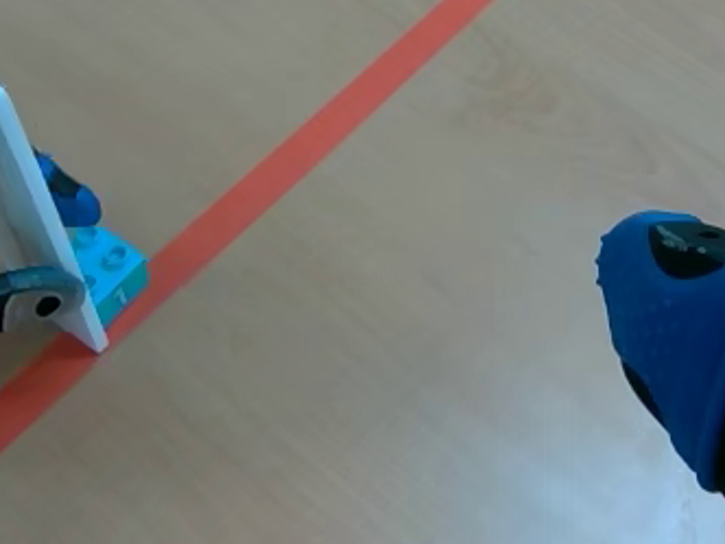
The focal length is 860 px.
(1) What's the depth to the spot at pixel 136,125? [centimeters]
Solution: 40.2 centimeters
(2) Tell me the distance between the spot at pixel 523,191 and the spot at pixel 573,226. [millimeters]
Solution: 28 millimeters
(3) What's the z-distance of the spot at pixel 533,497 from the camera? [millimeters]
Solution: 328 millimeters
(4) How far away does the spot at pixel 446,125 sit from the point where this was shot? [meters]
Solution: 0.410 meters
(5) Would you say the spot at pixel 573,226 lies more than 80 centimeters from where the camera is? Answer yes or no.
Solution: no
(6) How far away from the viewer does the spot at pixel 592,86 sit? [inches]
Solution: 16.8 inches
